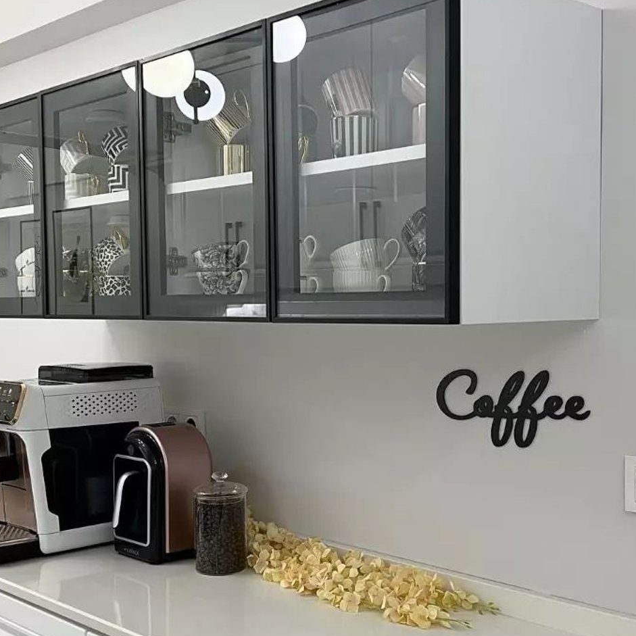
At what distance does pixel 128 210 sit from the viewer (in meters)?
2.13

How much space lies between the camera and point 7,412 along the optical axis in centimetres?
230

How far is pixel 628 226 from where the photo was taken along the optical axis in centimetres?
166

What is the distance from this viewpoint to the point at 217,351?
2.53 m

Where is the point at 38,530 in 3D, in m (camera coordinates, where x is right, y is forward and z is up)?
(-0.65, 2.29, -0.50)

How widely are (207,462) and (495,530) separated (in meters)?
0.74

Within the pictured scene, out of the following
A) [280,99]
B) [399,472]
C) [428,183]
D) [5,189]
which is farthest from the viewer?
[5,189]

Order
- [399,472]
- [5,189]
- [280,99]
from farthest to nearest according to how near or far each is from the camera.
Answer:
1. [5,189]
2. [399,472]
3. [280,99]

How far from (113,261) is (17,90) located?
4.25 feet

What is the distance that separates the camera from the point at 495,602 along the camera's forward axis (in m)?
1.85

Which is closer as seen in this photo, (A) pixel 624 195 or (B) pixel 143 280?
(A) pixel 624 195

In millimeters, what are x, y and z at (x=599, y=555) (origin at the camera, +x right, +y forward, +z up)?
(497, 1704, -418)

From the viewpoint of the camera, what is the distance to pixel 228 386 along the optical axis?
250cm

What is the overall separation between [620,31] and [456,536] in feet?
3.25

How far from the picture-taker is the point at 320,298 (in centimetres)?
168

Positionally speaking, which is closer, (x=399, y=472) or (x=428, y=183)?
(x=428, y=183)

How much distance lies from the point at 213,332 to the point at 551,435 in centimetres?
104

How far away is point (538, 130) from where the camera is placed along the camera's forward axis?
61.8 inches

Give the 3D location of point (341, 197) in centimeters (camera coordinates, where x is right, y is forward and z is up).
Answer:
(4, 165, 20)

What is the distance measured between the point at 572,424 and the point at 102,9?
5.51 feet

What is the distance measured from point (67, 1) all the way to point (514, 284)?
170cm

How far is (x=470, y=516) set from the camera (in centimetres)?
192
